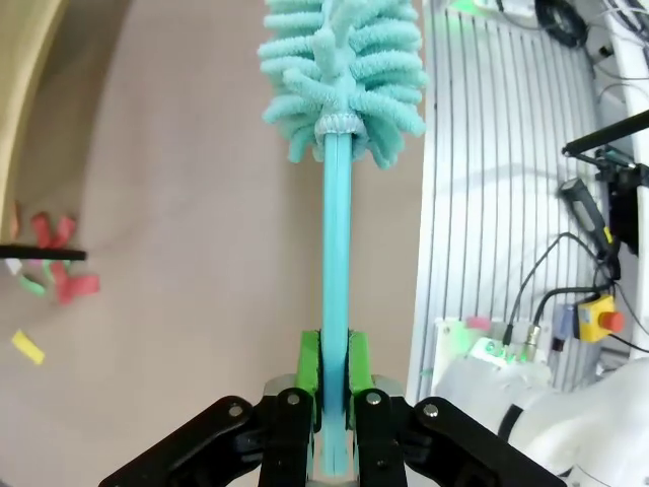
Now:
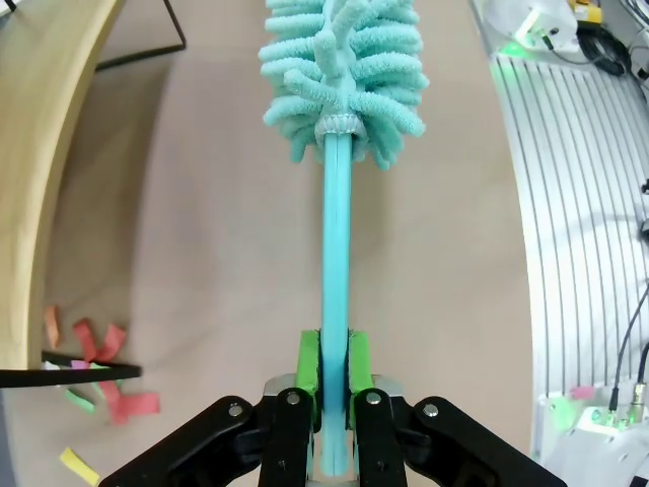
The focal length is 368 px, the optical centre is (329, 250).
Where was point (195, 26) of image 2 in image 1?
out of view
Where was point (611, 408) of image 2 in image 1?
[505, 342]
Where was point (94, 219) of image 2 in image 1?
[56, 127]
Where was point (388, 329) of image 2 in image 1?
[290, 230]
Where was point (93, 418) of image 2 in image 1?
[43, 300]
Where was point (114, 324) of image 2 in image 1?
[66, 216]
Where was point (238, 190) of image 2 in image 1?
[179, 105]
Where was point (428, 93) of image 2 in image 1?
hidden
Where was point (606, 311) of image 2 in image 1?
[511, 254]
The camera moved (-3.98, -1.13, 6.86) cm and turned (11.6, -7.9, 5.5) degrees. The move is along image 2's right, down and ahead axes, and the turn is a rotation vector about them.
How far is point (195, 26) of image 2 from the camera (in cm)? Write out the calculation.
In image 1: out of view, so can't triangulate
Depth ≈ 42.2 cm
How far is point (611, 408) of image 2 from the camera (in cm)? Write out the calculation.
In image 1: (505, 342)
Lens distortion: too large to triangulate
Depth ≈ 37.8 cm
